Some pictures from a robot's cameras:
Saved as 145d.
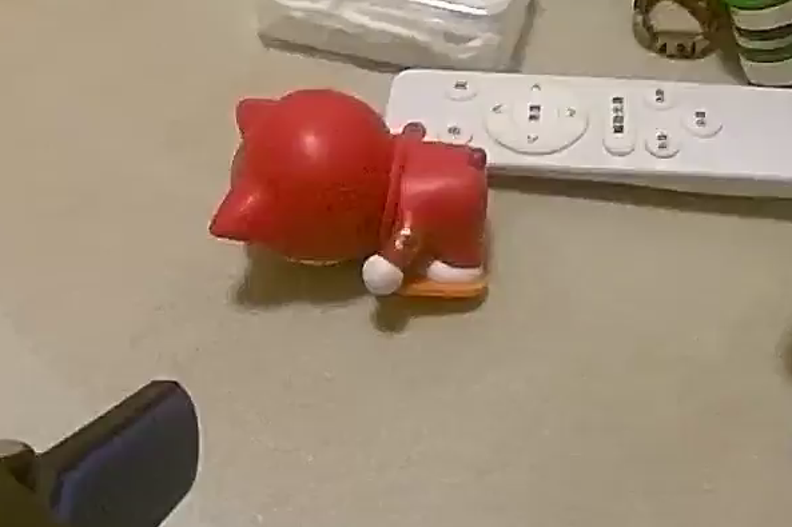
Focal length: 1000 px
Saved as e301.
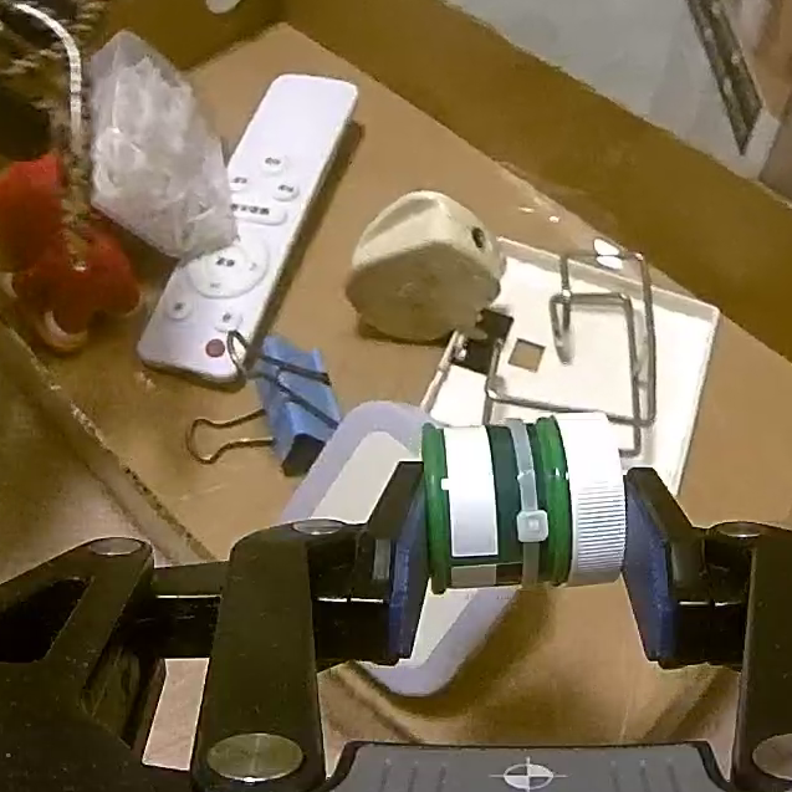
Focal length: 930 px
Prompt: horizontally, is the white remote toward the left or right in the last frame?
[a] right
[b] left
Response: b

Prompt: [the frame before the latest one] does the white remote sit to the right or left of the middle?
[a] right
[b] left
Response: a

